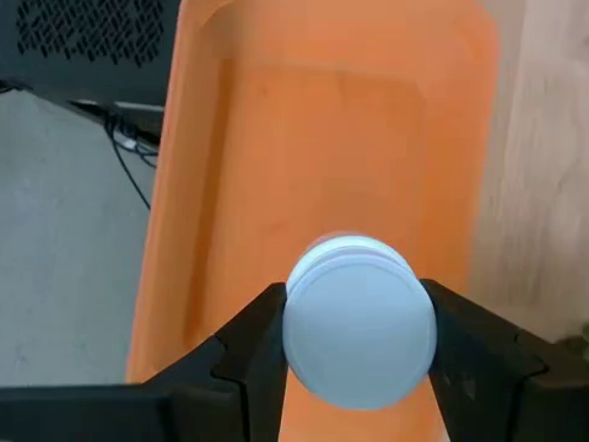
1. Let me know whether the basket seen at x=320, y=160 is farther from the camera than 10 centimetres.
Yes
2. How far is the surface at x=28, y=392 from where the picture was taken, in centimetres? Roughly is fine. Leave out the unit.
4
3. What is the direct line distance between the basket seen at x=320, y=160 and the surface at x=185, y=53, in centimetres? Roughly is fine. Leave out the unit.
9
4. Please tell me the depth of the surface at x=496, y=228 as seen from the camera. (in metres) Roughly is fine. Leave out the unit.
0.21
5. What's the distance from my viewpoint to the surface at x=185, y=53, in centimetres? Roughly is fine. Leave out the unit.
17
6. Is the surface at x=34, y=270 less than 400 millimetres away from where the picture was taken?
No
